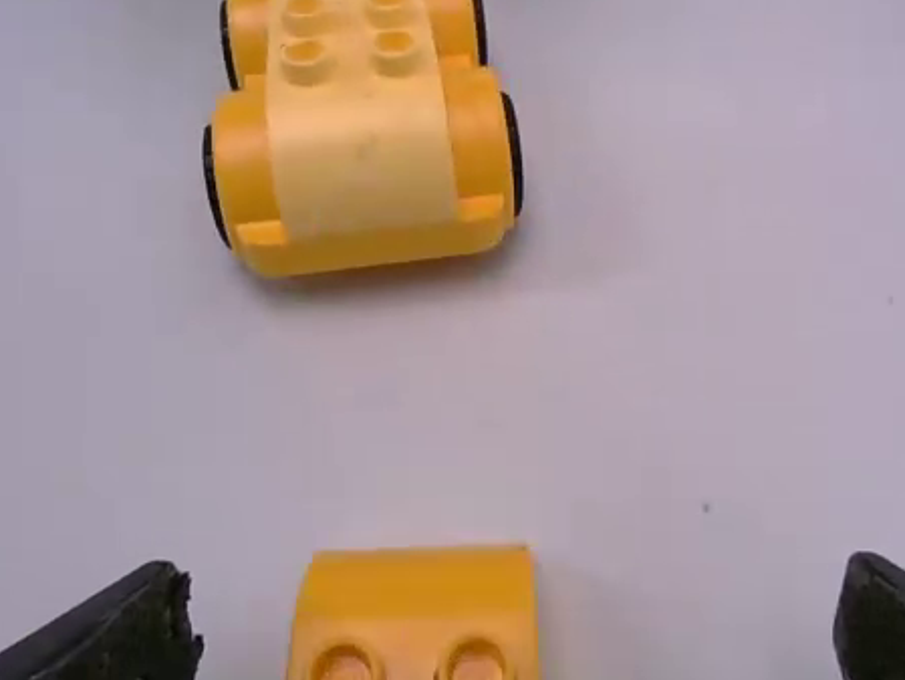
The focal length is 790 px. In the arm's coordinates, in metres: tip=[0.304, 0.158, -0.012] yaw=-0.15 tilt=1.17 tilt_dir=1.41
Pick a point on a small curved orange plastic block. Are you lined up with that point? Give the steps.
Small curved orange plastic block: pixel (418, 592)
Spot straight below the gripper: (513, 620)
Gap right in the picture ≈ -0.012 m
Gap up in the picture ≈ 0.004 m
Picture right, in the arm's axes = (cos(yaw), sin(yaw)) = (cos(-0.15), sin(-0.15)) = (0.989, -0.149)
Picture up, in the arm's axes = (-sin(yaw), cos(yaw)) = (0.149, 0.989)
Move = gap right · picture right + gap up · picture up = -0.012 · (0.989, -0.149) + 0.004 · (0.149, 0.989) = (-0.011, 0.006) m
Goal = tip + move = (0.304, 0.158) + (-0.011, 0.006) = (0.293, 0.164) m
Distance to move = √((-0.011)² + 0.006²) = 0.013 m
Lined up (within 0.02 m)? 0.013 < 0.02, so yes
